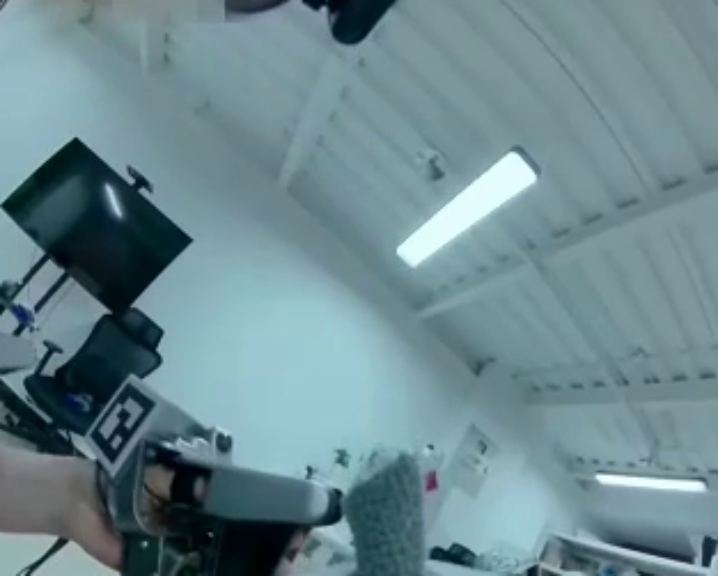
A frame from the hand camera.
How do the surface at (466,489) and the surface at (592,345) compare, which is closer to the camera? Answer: surface at (592,345)
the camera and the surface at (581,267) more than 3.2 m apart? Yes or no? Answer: No.
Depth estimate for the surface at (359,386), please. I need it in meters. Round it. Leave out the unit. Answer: 2.9
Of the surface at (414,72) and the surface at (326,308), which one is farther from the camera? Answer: surface at (326,308)
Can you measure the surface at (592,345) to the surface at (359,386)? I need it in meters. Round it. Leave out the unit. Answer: 2.0
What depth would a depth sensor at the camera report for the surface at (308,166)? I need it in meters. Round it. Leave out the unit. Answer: 3.0
